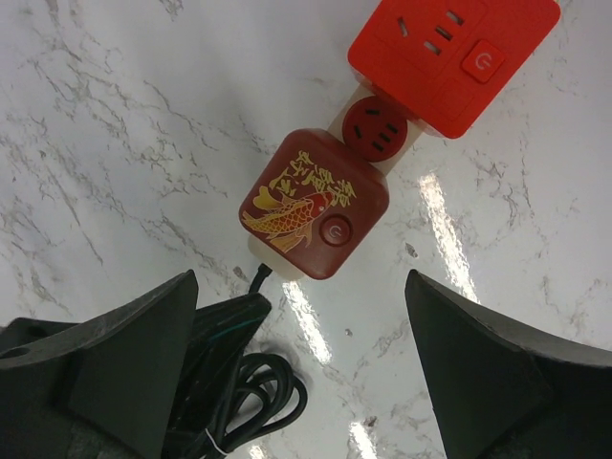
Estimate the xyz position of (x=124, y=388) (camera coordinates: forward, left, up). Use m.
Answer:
(0.091, 0.044, -0.039)

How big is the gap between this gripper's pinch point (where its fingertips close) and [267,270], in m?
0.118

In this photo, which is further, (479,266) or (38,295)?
(38,295)

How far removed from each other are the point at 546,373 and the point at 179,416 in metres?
0.179

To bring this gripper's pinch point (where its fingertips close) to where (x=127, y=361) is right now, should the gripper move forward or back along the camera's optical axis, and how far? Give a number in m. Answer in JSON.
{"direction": "back", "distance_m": 0.056}

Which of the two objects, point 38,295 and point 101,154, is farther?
point 38,295

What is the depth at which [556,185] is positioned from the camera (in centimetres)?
23.5

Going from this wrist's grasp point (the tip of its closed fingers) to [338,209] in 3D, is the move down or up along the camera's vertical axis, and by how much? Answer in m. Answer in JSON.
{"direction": "up", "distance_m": 0.030}

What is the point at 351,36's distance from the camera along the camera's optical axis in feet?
0.758

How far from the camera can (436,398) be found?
0.116 m

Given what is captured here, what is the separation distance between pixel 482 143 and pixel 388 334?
5.90 inches

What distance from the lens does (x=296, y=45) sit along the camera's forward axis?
0.238 metres

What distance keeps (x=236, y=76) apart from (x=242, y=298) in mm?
147

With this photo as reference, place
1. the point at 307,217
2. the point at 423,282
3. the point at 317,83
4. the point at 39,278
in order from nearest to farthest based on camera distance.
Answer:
the point at 423,282, the point at 307,217, the point at 317,83, the point at 39,278

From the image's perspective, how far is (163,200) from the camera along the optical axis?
28.4cm

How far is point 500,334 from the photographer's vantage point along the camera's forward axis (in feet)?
0.278

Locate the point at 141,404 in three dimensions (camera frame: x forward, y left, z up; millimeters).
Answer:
(100, 44, -47)

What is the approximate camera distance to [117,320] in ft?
0.312

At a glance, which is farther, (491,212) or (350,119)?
(491,212)

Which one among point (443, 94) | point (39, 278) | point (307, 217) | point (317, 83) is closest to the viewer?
point (443, 94)

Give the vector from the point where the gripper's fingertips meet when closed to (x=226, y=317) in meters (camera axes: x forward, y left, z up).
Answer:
(0.051, 0.040, -0.026)

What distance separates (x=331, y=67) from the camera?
23.8 cm

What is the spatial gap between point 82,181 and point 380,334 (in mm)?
260

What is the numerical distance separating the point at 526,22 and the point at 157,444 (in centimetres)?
19.2

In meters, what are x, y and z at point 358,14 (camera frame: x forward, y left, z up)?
(0.227, -0.033, 0.132)

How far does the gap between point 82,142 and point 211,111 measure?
0.356 ft

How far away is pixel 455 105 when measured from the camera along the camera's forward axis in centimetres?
15.0
